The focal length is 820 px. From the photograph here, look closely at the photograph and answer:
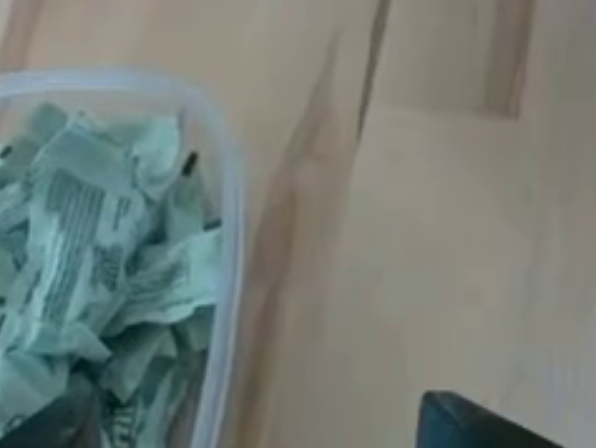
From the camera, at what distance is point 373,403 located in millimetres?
214

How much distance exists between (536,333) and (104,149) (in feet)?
0.399

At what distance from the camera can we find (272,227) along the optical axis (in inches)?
9.44

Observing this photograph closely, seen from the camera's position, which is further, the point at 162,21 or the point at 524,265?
the point at 162,21

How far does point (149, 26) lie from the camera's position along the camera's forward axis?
0.278 metres

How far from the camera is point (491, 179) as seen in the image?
0.240m

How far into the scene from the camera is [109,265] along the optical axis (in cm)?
18.8

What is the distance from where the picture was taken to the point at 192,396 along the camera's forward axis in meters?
0.203

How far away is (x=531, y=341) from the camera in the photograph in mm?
218

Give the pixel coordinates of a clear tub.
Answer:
[217, 371]

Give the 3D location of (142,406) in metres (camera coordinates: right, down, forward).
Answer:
(-0.037, 0.044, 0.190)

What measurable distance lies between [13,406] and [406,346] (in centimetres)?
10.4

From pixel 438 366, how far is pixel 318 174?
0.067 metres

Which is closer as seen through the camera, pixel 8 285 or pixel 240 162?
pixel 8 285

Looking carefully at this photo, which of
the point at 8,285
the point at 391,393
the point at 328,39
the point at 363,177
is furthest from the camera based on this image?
the point at 328,39

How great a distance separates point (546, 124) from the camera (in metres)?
0.246

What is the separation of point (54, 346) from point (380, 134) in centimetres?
12.0

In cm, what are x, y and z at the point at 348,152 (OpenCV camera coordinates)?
(1.4, -2.1, 24.9)
